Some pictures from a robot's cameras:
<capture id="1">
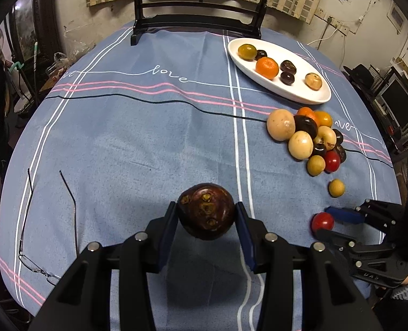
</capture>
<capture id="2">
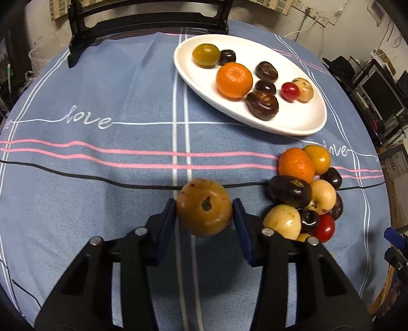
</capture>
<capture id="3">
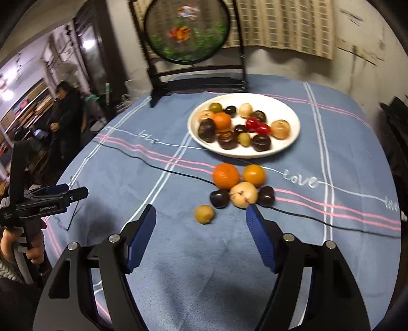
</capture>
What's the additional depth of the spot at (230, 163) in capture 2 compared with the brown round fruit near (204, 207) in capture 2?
5.2 cm

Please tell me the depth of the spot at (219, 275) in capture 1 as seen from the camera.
13.1 cm

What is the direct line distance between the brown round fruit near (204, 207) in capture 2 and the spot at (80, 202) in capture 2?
11.6 cm

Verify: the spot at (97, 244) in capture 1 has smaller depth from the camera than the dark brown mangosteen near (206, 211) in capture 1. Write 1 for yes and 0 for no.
1

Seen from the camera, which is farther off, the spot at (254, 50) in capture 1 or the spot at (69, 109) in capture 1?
The spot at (254, 50) in capture 1

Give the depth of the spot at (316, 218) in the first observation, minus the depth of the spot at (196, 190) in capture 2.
4.7 cm

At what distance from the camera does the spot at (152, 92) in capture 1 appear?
22.5 cm

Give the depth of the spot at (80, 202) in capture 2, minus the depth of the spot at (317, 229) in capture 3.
-6.1 cm

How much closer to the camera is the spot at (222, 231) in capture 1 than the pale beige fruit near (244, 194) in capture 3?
11.1 cm

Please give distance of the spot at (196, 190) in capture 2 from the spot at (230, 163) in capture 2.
5.9 cm

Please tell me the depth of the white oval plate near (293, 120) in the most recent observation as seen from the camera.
30.1 cm

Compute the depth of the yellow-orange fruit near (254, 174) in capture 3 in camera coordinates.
23.5 cm

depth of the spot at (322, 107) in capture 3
33.4 cm

